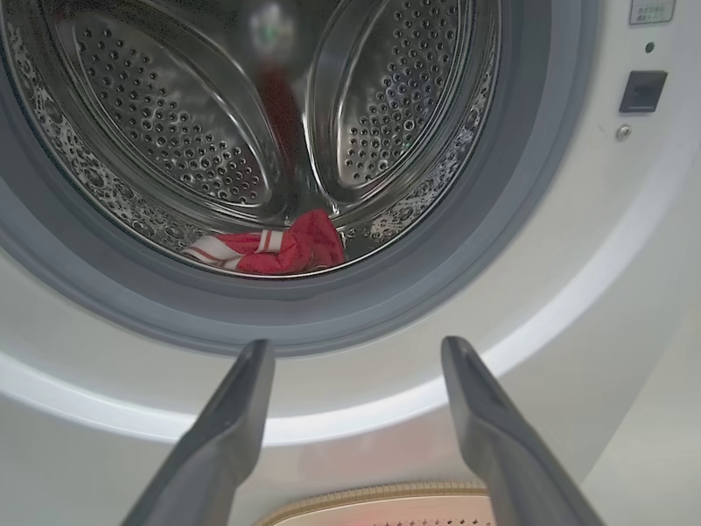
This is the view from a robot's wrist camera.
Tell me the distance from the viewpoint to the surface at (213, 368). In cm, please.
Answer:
The camera is 30.9 cm from the surface at (213, 368).
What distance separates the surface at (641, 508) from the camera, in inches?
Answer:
I'd estimate 22.2 in.
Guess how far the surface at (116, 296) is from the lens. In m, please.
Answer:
Roughly 0.272 m.
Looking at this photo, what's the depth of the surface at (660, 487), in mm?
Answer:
Looks like 596 mm.
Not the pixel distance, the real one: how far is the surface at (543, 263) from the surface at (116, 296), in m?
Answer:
Roughly 0.282 m in a straight line.
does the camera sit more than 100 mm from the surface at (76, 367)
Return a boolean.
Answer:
True
